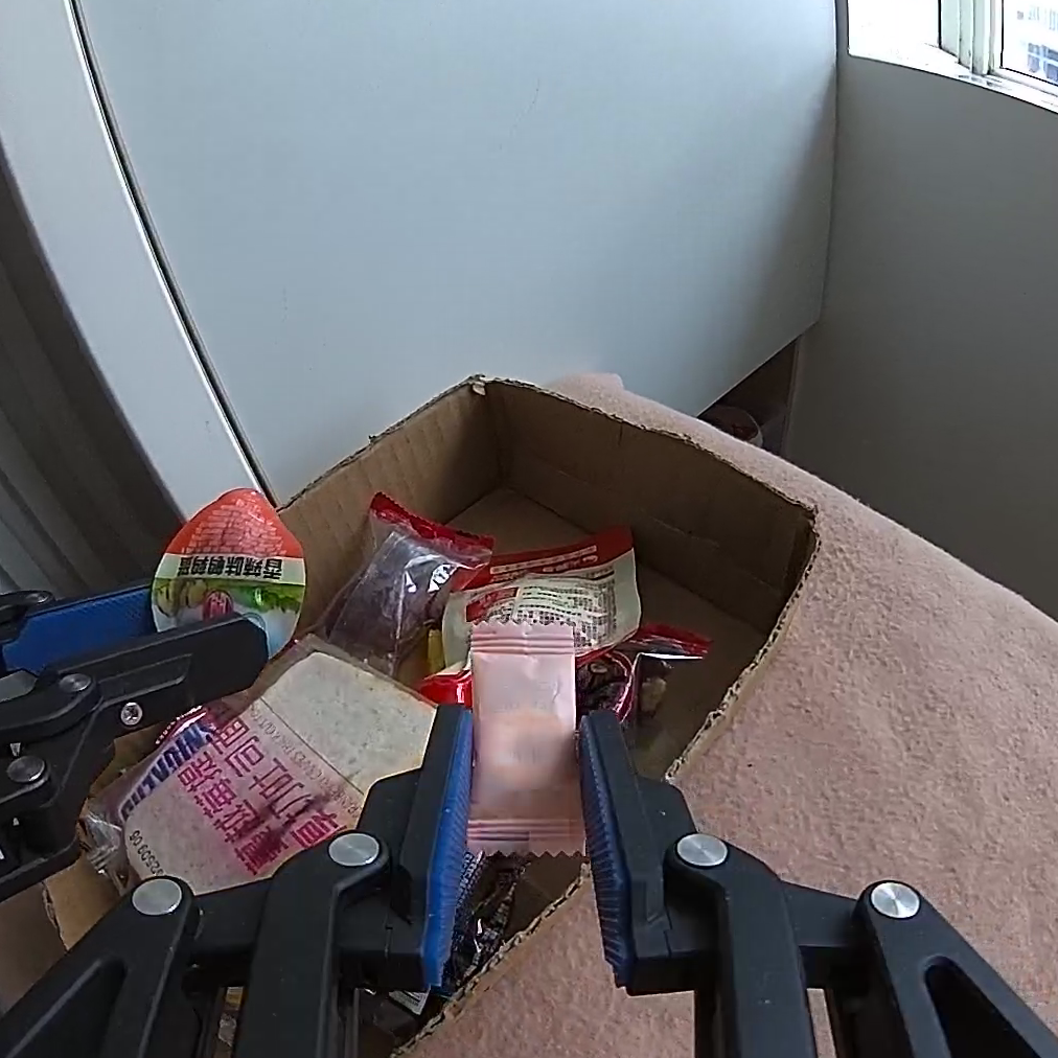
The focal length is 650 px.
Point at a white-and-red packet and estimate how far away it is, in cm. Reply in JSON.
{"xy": [568, 604], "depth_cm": 21.9}
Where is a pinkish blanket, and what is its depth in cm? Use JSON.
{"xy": [986, 792], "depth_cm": 17.6}
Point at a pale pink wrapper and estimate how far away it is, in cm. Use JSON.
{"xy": [523, 740], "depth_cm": 11.9}
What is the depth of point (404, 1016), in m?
0.15
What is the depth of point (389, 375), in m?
0.31
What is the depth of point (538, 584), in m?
0.23
